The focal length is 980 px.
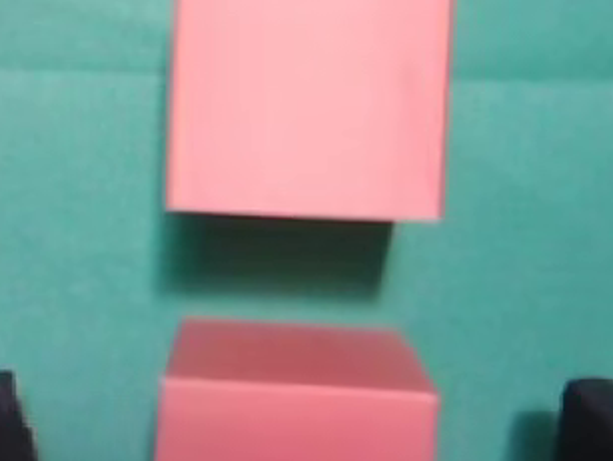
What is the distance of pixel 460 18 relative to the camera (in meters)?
0.13

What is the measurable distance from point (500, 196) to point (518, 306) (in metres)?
0.02

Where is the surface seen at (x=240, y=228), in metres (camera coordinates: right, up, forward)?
(-0.009, 0.000, 0.135)

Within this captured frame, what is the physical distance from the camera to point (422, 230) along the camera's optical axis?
0.14 metres

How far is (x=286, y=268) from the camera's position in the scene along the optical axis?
0.14 m

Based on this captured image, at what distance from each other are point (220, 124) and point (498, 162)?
49 mm

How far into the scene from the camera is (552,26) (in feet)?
0.44

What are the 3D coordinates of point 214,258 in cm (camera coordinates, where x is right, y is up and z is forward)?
(-1.3, -0.4, 13.5)

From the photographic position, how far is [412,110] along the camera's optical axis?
105 mm

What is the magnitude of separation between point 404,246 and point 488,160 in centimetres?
1.7

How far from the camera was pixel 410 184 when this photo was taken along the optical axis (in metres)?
0.11

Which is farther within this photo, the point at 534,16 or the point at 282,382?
the point at 534,16

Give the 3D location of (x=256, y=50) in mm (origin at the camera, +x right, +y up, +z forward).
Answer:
(-5, 19, 103)

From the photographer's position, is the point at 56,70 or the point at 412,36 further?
the point at 56,70

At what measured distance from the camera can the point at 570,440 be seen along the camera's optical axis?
11.5 cm

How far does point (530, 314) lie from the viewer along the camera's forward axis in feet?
0.46

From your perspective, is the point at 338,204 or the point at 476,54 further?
the point at 476,54

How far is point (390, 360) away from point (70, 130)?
5.2cm

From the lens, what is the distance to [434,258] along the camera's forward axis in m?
0.14

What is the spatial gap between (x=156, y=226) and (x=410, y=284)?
3.6cm
